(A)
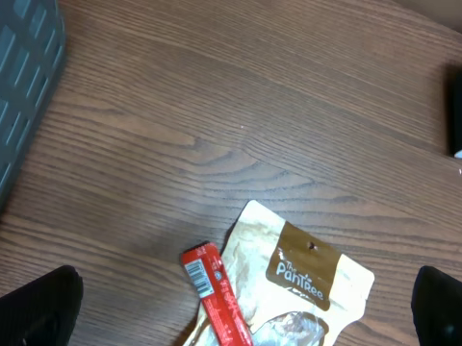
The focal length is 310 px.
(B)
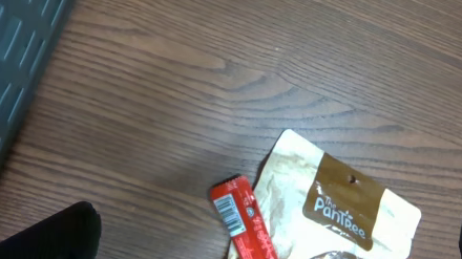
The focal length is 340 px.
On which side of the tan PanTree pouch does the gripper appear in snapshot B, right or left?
left
